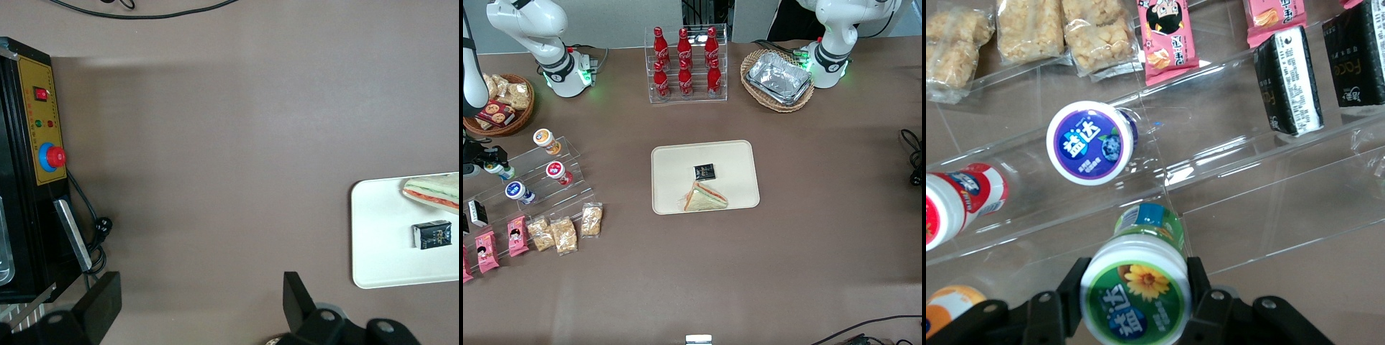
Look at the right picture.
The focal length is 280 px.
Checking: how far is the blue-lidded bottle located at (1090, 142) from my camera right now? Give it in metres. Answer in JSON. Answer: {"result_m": 0.176}
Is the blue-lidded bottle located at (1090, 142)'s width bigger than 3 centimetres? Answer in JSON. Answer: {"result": true}
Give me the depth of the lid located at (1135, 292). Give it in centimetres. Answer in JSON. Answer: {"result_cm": 12.5}
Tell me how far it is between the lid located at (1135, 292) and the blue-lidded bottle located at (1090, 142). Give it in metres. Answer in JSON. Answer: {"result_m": 0.095}
